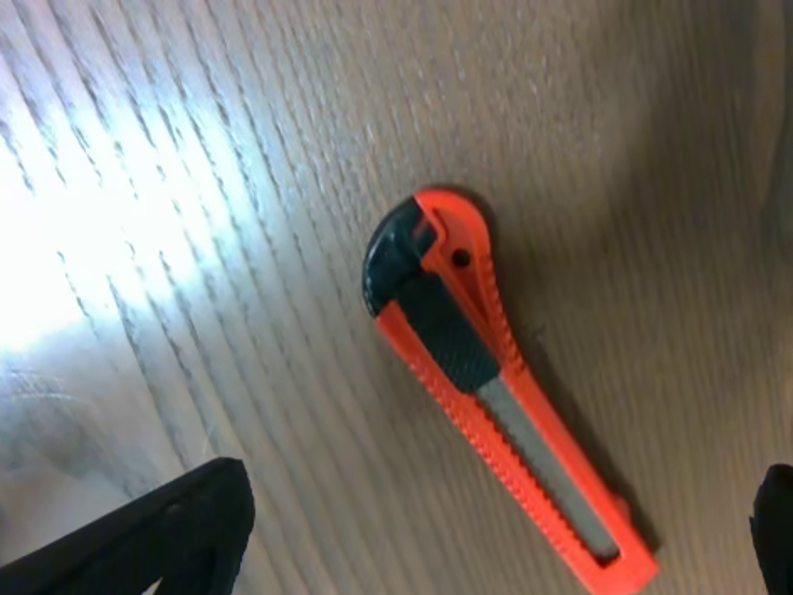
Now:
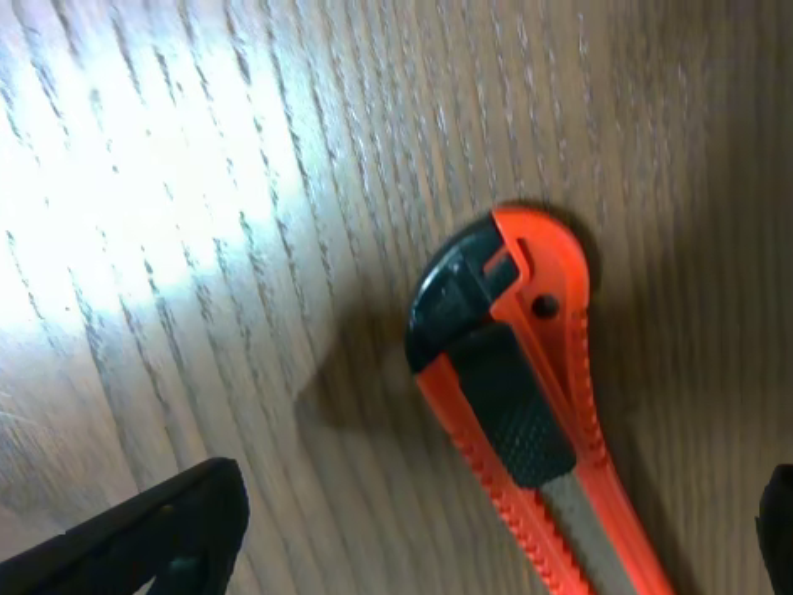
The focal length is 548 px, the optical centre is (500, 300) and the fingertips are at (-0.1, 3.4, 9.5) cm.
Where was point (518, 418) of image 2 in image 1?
[451, 340]
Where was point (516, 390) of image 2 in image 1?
[447, 318]
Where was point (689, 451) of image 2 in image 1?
[588, 359]
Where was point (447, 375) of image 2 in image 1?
[398, 315]
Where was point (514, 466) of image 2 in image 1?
[455, 377]
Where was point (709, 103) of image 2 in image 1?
[555, 102]
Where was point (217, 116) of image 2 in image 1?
[208, 150]
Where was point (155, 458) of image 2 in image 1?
[184, 417]
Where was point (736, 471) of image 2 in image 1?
[627, 373]
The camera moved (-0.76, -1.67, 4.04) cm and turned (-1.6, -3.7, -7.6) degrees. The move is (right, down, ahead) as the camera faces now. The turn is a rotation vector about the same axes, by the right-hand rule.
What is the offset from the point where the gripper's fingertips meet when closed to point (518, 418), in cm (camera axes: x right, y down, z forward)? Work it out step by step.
Match in image 1: (451, 340)
Lens distortion: small
Without the rotation = (451, 340) rotated by (1.6, 3.7, 7.6) degrees = (483, 320)
Shift in y = 320 − 418 = -98 px
Pixels from centre = 320 − 300 = 20 px
Depth = (focal length × move down − pixels from centre × move ahead) / shift = (548 × (-1.67) − 20 × 4.04) / (-98) = (-915.16 − 80.8) / (-98) = -995.96 / (-98) = 10.2 cm
Right of the camera = (x − centre x) × depth / focal length = (518 − 500) × 10.2 / 548 = 0.3 cm
Down from the camera = (y − centre y) × depth / focal length = (418 − 300) × 10.2 / 548 = 2.2 cm
Offset = (right, down, depth) − fingertips = (0.3, 2.2, 10.2) − (-0.1, 3.4, 9.5) = (0.4, -1.2, 0.7) cm
Between the fingers? maybe
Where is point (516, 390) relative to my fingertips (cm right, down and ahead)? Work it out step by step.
Match in image 1: (447, 318)
Lens distortion: small
Without the rotation = (447, 318) rotated by (1.6, 3.7, 7.6) degrees = (482, 298)
Shift in y = 298 − 390 = -92 px
Pixels from centre = 298 − 300 = -2 px
Depth = (focal length × move down − pixels from centre × move ahead) / shift = (548 × (-1.67) − (-2) × 4.04) / (-92) = (-915.16 − (-8.08)) / (-92) = -907.08 / (-92) = 9.9 cm
Right of the camera = (x − centre x) × depth / focal length = (516 − 500) × 9.9 / 548 = 0.3 cm
Down from the camera = (y − centre y) × depth / focal length = (390 − 300) × 9.9 / 548 = 1.6 cm
Offset = (right, down, depth) − fingertips = (0.3, 1.6, 9.9) − (-0.1, 3.4, 9.5) = (0.4, -1.8, 0.4) cm
Between the fingers? maybe
